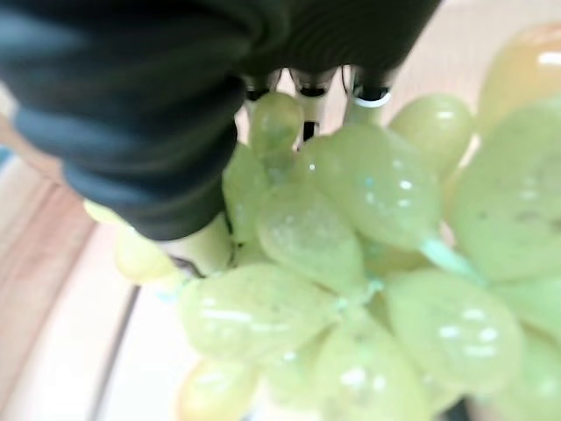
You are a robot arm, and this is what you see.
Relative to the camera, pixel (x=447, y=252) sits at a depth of 0.077 meters.
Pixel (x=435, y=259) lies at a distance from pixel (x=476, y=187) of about 0.022 meters.
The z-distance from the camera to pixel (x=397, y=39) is 0.068 meters.
